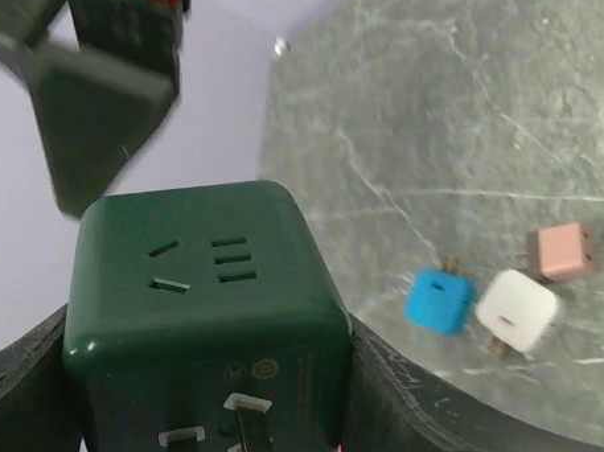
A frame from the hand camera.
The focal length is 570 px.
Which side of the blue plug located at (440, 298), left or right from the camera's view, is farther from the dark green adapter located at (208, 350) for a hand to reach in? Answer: Right
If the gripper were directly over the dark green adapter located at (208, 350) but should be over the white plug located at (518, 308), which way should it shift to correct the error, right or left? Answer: Right
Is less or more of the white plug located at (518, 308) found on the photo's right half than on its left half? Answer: More
